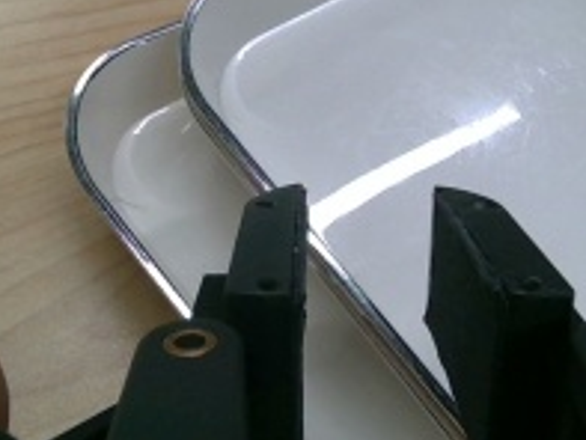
| point (49, 111) camera range | 15.4 centimeters. |
| point (409, 221) camera range | 15.6 centimeters. |
| point (376, 25) camera range | 18.3 centimeters. |
| point (197, 239) camera range | 13.8 centimeters. |
| point (450, 7) camera range | 18.9 centimeters. |
